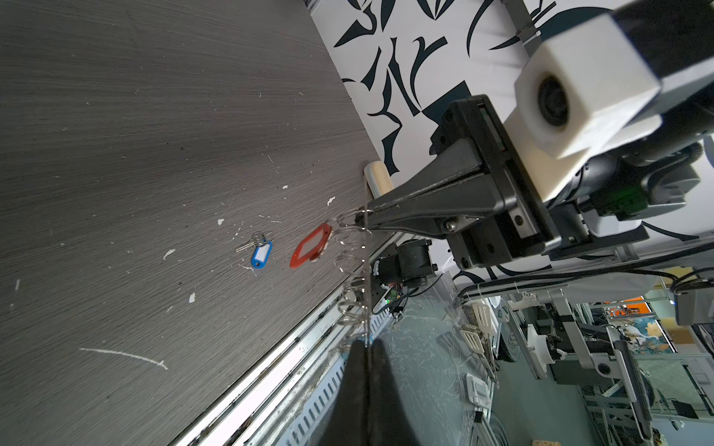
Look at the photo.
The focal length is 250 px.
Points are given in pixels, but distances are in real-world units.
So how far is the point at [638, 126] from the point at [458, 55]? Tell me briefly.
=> Somewhere around 26.7 inches.
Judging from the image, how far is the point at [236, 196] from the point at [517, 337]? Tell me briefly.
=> Somewhere around 50.3 inches.
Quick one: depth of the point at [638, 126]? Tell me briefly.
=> Close to 3.7 inches.
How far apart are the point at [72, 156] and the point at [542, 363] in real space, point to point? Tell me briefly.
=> That's roughly 61.0 inches.
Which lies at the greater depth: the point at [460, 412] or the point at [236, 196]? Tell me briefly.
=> My answer is the point at [460, 412].
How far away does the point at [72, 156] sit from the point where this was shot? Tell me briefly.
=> Roughly 11.1 inches.
